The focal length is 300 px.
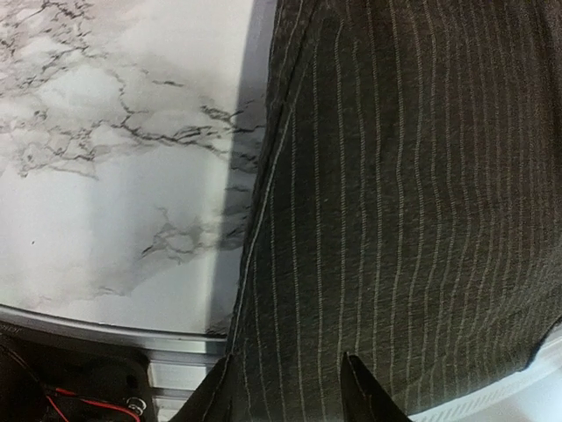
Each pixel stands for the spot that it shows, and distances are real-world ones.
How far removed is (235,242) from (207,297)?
0.102 ft

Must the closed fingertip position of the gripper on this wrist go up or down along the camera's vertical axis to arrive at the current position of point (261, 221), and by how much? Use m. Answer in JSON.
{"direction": "up", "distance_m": 0.051}

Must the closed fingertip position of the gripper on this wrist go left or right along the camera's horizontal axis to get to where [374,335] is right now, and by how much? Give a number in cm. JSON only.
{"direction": "right", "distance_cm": 4.9}

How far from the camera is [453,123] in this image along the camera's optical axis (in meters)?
0.134

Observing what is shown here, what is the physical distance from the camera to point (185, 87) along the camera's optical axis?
0.114 m

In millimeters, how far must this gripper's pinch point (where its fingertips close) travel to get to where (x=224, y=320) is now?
56

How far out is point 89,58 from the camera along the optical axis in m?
0.100

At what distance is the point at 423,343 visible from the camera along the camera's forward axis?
0.161 meters

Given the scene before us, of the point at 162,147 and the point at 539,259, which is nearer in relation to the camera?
the point at 162,147

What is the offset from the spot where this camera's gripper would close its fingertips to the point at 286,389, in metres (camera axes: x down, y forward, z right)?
(0.044, 0.054, -0.001)

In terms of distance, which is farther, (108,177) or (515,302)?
(515,302)

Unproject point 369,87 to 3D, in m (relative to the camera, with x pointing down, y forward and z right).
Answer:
(-0.059, 0.124, 0.038)

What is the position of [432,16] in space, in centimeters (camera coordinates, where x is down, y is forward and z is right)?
(-10.6, 11.9, 7.7)

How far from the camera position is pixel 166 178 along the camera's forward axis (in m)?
0.120

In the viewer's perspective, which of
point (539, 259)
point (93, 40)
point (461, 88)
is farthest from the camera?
point (539, 259)

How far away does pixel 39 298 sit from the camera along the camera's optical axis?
0.116m

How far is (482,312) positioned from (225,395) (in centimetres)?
18.1

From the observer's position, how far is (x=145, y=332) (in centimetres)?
13.3

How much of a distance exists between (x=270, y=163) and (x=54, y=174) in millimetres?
102

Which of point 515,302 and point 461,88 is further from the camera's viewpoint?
point 515,302

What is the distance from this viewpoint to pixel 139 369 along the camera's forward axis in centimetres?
13.3

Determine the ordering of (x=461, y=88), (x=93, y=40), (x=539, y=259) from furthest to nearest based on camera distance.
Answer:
(x=539, y=259) → (x=461, y=88) → (x=93, y=40)

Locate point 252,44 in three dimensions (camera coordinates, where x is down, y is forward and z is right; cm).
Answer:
(-7.6, 11.5, -1.5)

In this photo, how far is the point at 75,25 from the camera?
0.310 feet

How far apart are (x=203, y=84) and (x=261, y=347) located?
0.418ft

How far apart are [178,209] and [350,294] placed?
0.303ft

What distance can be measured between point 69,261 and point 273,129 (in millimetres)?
117
